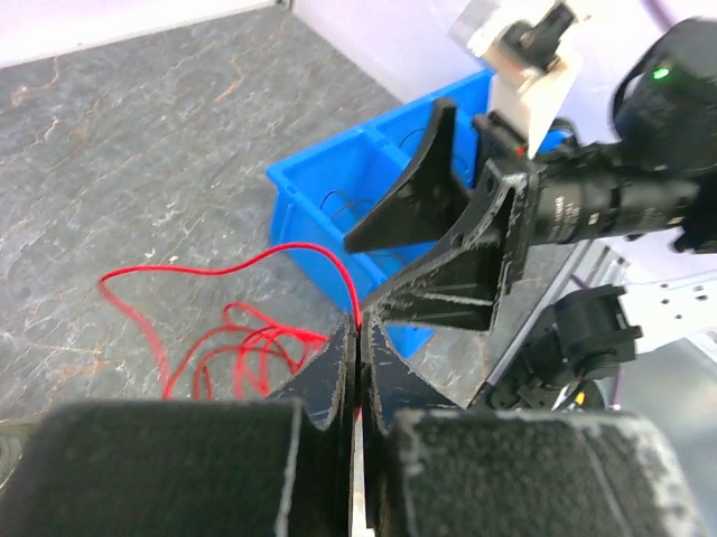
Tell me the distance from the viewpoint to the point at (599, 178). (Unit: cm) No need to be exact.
24

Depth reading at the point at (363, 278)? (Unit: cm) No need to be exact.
43

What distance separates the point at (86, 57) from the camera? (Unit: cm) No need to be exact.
60

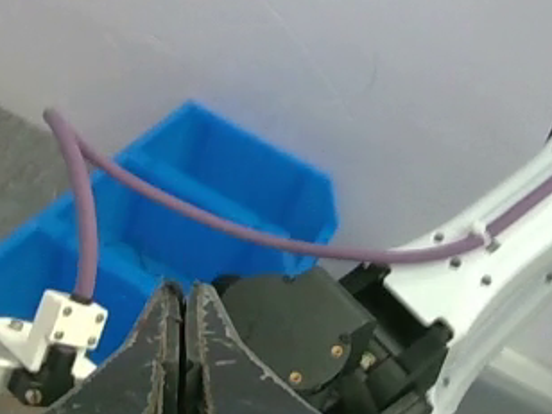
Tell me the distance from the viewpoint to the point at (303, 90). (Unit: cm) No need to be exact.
83

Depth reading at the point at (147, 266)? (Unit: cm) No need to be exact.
79

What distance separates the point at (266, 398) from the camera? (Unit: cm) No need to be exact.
9

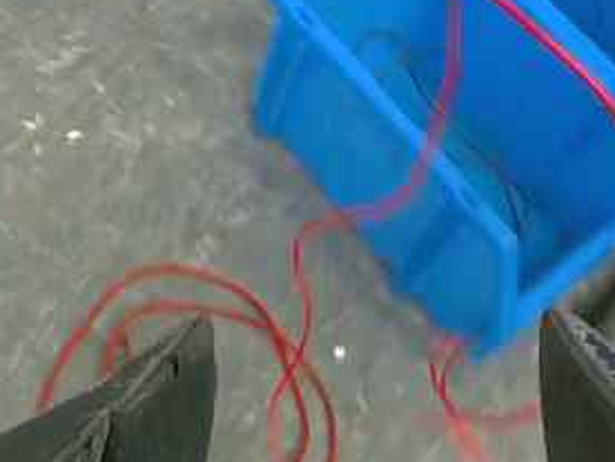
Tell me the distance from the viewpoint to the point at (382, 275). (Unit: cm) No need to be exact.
54

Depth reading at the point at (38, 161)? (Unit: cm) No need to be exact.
52

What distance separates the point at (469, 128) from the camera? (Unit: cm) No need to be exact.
60

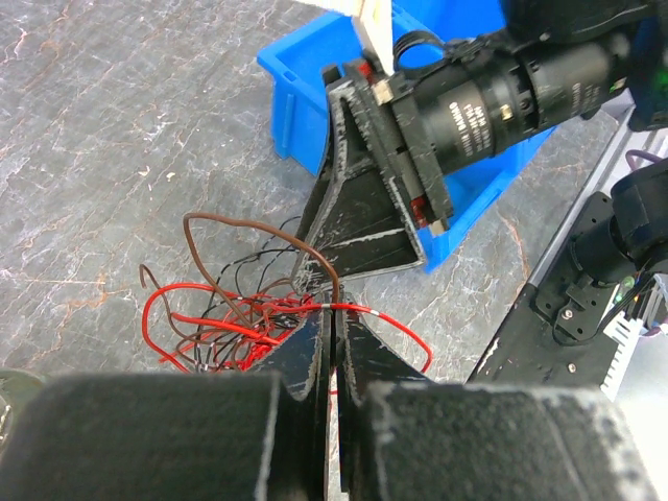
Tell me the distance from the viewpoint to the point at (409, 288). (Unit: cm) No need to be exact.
41

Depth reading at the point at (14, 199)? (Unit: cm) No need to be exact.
37

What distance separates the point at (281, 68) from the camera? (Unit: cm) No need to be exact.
35

